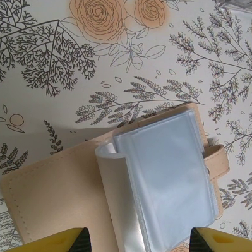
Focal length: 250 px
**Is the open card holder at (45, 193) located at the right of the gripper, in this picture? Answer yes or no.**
No.

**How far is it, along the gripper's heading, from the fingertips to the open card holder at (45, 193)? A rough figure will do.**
4 cm.

